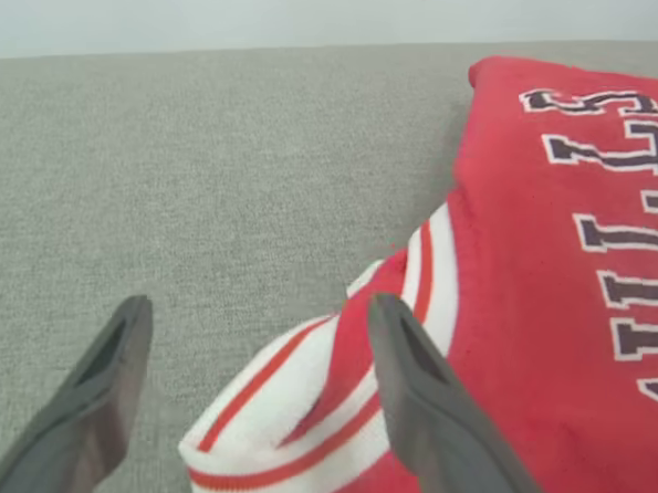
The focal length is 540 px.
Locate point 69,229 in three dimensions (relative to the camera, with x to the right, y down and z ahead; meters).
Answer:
(-0.113, -0.008, 0.221)

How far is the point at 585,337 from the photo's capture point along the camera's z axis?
171 millimetres

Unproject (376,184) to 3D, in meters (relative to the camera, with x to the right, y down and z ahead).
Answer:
(0.021, -0.029, 0.262)

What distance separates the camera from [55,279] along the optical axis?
19.9 centimetres

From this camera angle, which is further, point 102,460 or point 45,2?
point 45,2

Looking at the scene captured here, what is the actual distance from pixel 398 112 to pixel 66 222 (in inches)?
7.64

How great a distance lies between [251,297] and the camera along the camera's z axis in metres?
0.202

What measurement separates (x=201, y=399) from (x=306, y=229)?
0.300 ft

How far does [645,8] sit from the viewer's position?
665mm

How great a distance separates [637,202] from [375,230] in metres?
0.096

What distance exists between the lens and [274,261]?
21.7 centimetres

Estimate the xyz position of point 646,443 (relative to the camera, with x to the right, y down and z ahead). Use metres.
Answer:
(0.083, 0.052, 0.147)

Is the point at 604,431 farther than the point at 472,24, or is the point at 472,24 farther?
the point at 472,24

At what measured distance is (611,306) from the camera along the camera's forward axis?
0.179m

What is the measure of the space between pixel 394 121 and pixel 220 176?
0.109m

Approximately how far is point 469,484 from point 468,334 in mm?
98

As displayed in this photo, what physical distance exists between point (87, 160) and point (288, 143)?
0.338 ft

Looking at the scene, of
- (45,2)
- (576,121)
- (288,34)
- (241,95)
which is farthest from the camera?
(288,34)

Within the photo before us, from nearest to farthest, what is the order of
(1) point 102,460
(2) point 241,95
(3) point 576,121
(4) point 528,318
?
1. (1) point 102,460
2. (4) point 528,318
3. (3) point 576,121
4. (2) point 241,95

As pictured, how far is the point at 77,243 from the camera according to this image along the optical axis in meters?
0.215

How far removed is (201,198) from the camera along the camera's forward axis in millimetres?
243

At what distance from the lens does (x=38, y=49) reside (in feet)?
1.711

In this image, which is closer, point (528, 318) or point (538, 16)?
point (528, 318)
